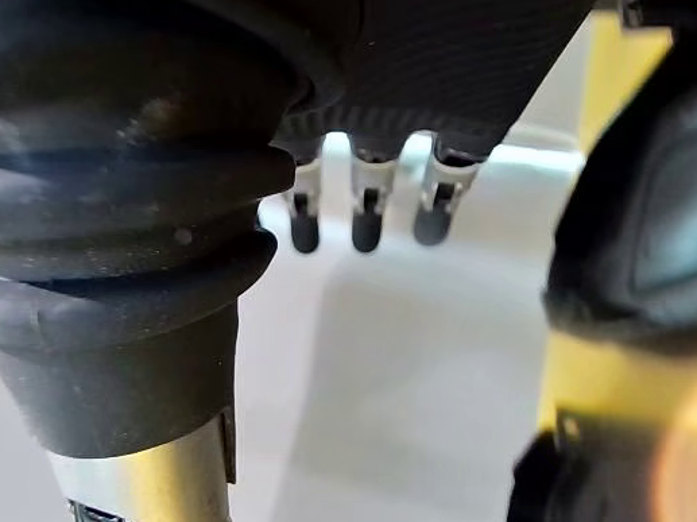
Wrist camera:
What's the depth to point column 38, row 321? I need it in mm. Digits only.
56
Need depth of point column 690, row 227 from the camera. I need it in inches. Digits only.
5.2
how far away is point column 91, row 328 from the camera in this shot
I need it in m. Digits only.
0.059
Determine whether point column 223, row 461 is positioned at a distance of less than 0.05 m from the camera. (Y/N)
N.
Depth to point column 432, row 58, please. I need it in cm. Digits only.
8.2
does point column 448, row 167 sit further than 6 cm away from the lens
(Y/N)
Y.
